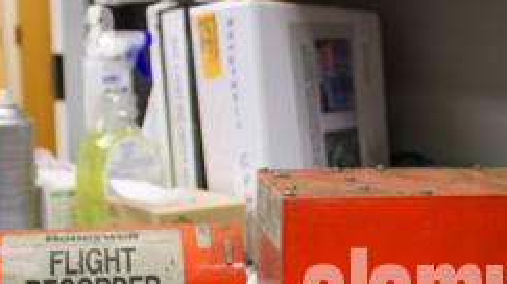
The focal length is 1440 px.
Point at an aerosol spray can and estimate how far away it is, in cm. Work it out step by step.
Location: (9, 166)
Edge pixels: (1, 90), (13, 228)
Size in the image = sqrt((13 - 1)^2 + (228 - 90)^2) = 139 px
Physical size ≈ 14.4 cm
Distance = focal length * physical size / size in the image = 1440 * 14.4 / 139 = 149.2 cm
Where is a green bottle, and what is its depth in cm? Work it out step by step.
Location: (113, 157)
Edge pixels: (90, 226), (132, 95)
Size in the image = sqrt((132 - 90)^2 + (226 - 95)^2) = 138 px
Physical size ≈ 14.5 cm
Distance = focal length * physical size / size in the image = 1440 * 14.5 / 138 = 151.3 cm
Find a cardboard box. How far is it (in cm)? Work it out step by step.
Location: (180, 211)
Edge pixels: (109, 214), (245, 209)
Size in the image = sqrt((245 - 109)^2 + (214 - 209)^2) = 136 px
Physical size ≈ 13.7 cm
Distance = focal length * physical size / size in the image = 1440 * 13.7 / 136 = 145.1 cm
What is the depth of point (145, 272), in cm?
106.8
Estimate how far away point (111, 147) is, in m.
1.507
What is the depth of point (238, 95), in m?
1.486
